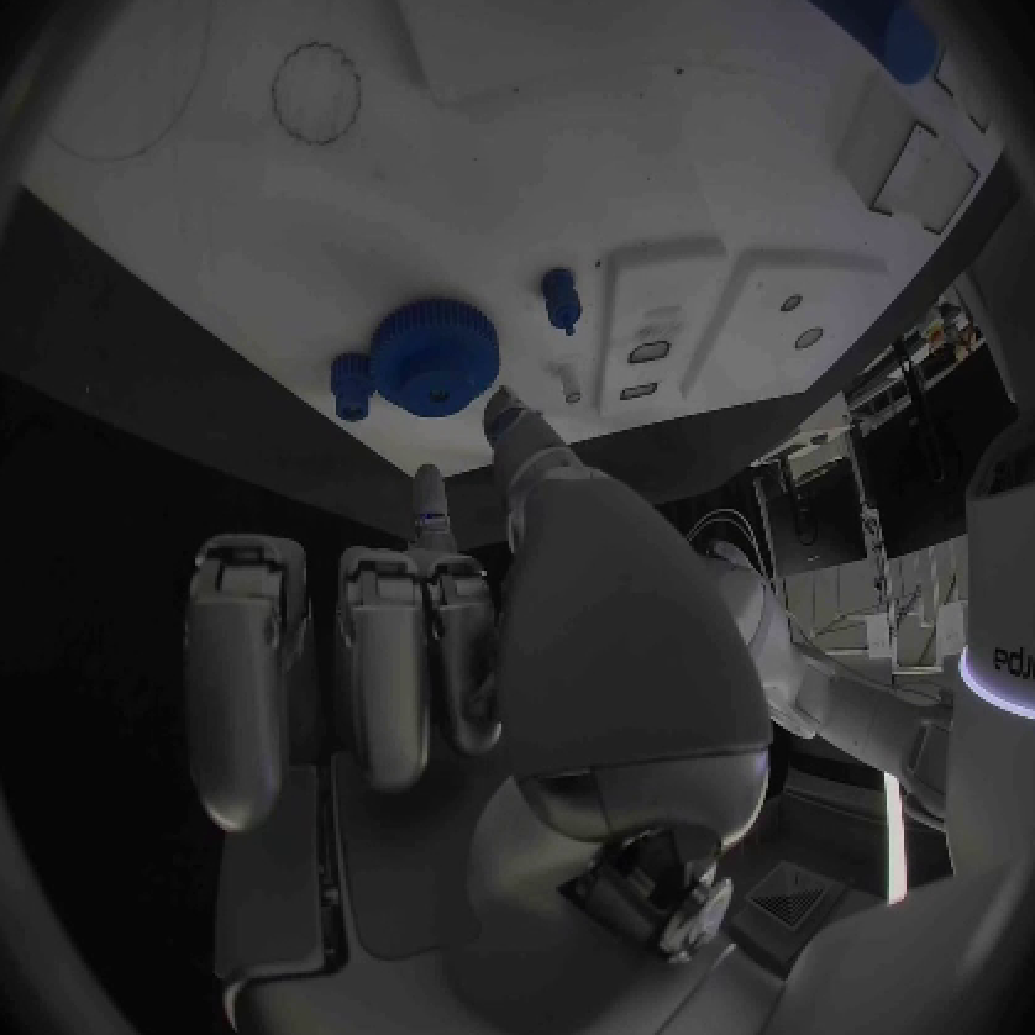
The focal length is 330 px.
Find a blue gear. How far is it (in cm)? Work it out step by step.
Position in the image: (435, 359)
Edges: (423, 298), (442, 415)
Size in the image = √((442 − 423)² + (415 − 298)²) = 119 px
True size ≈ 4.7 cm
Depth = focal length × true size / size in the image = 330 × 4.7 / 119 = 13.0 cm
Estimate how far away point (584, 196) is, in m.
0.089
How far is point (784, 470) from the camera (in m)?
1.248
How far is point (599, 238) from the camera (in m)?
0.105
